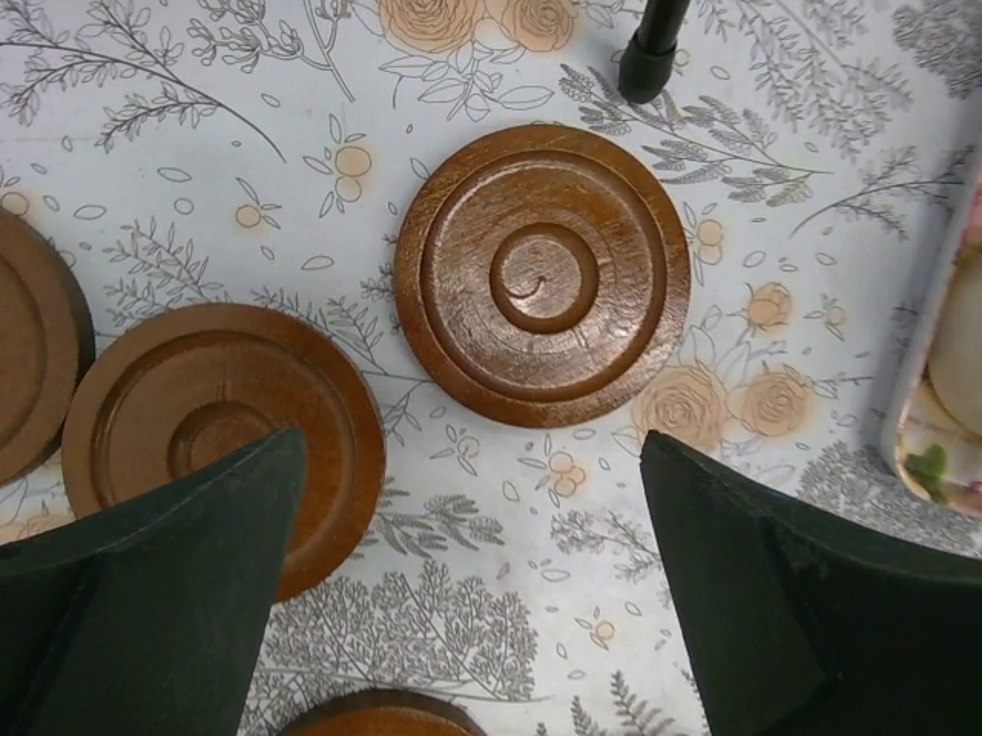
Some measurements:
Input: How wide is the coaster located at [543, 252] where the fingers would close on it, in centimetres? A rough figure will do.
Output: 11 cm
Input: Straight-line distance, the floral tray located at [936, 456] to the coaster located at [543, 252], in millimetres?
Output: 189 mm
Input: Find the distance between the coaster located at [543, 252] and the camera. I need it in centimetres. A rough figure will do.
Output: 22 cm
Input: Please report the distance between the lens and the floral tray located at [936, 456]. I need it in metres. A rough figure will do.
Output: 0.25 m
